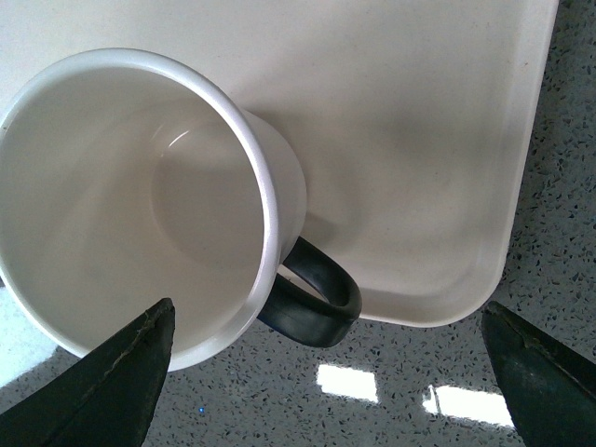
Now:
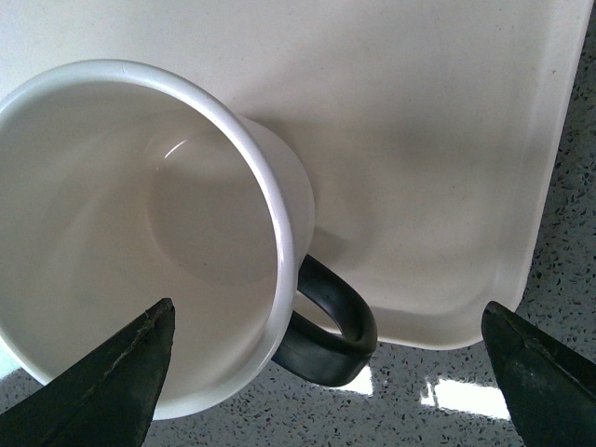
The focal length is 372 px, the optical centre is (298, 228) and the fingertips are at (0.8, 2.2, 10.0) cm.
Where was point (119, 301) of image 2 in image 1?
[124, 276]
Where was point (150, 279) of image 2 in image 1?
[153, 262]
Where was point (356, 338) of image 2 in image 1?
[341, 304]
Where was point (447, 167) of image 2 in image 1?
[430, 154]
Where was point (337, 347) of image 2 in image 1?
[323, 310]
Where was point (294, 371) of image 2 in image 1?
[284, 332]
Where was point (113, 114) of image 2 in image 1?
[120, 99]
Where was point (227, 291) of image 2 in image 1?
[225, 273]
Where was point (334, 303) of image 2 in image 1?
[324, 280]
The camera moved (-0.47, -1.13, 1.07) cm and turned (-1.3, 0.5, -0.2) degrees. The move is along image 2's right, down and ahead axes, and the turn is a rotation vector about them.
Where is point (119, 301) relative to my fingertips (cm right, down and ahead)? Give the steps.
Match in image 1: (124, 276)
Lens distortion: small
Without the rotation = (124, 276) rotated by (1.3, -0.5, 0.2) degrees = (120, 267)
Parallax in y = 267 − 301 = -34 px
Pixels from centre = 267 − 228 = 39 px
Depth = (focal length × move down − pixels from centre × move ahead) ÷ parallax = (372 × (-1.13) − 39 × 1.07) ÷ (-34) = (-420.36 − 41.73) ÷ (-34) = -462.09 ÷ (-34) = 13.6 cm
Right of the camera = (x − centre x) × depth ÷ focal length = (119 − 298) × 13.6 ÷ 372 = -6.5 cm
Down from the camera = (y − centre y) × depth ÷ focal length = (301 − 228) × 13.6 ÷ 372 = 2.7 cm
Offset = (right, down, depth) − fingertips = (-6.5, 2.7, 13.6) − (0.8, 2.2, 10.0) = (-7.3, 0.5, 3.6) cm
If I closed now, would that point be between the fingertips? no
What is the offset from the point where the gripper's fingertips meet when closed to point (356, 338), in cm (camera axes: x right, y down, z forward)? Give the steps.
Match in image 1: (341, 304)
Lens distortion: small
Without the rotation = (341, 304) rotated by (1.3, -0.5, 0.2) degrees = (337, 295)
Parallax in y = 295 − 338 = -43 px
Pixels from centre = 295 − 228 = 67 px
Depth = (focal length × move down − pixels from centre × move ahead) ÷ parallax = (372 × (-1.13) − 67 × 1.07) ÷ (-43) = (-420.36 − 71.69) ÷ (-43) = -492.05 ÷ (-43) = 11.4 cm
Right of the camera = (x − centre x) × depth ÷ focal length = (356 − 298) × 11.4 ÷ 372 = 1.8 cm
Down from the camera = (y − centre y) × depth ÷ focal length = (338 − 228) × 11.4 ÷ 372 = 3.4 cm
Offset = (right, down, depth) − fingertips = (1.8, 3.4, 11.4) − (0.8, 2.2, 10.0) = (1.0, 1.2, 1.4) cm
If I closed now, would that point be between the fingertips? maybe
